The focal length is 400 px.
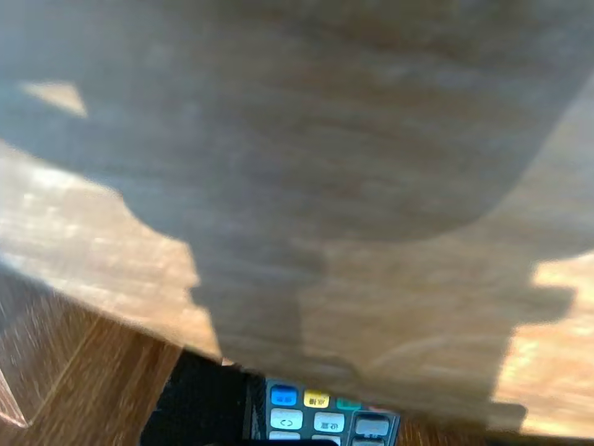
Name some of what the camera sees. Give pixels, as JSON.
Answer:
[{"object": "black remote control", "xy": [328, 421]}]

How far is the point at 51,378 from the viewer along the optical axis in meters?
0.154

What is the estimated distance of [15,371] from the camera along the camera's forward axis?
130 mm

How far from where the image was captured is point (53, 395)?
0.156 m

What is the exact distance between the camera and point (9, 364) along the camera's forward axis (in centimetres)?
12.5
